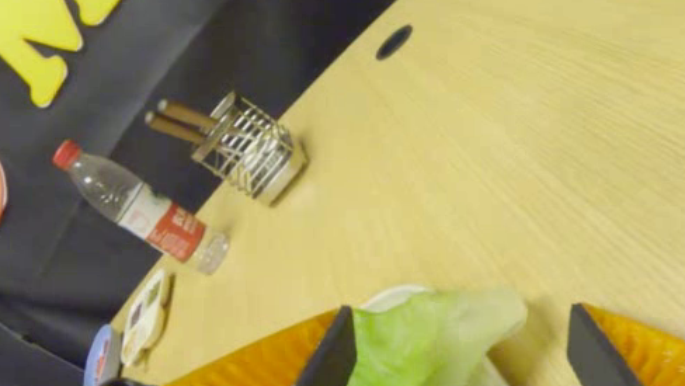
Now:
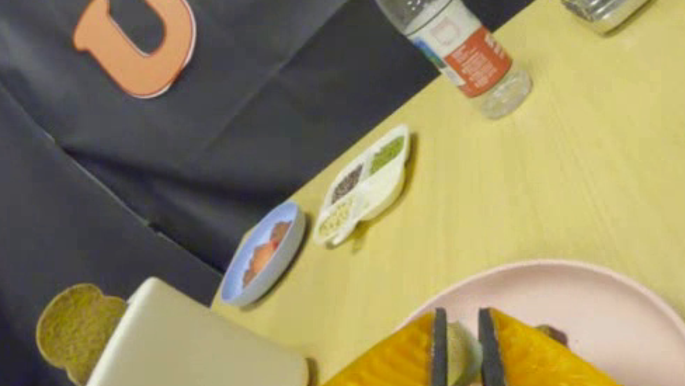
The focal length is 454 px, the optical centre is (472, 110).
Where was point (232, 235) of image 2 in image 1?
[84, 344]
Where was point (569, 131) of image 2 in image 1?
[231, 303]
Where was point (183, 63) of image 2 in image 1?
[2, 204]
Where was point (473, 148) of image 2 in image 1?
[191, 303]
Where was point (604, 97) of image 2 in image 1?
[251, 275]
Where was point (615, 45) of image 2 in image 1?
[271, 217]
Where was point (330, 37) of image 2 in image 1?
hidden
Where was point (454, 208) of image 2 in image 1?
[181, 356]
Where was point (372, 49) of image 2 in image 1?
hidden
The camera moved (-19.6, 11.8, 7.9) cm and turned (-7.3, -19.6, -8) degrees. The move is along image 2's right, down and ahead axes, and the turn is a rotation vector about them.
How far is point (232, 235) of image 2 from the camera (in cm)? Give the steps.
Same point in image 1: (84, 344)
Lens distortion: too large to triangulate
Depth ≈ 91.3 cm
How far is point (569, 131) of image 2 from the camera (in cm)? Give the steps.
Same point in image 1: (231, 303)
Lens distortion: too large to triangulate
Depth ≈ 35.6 cm
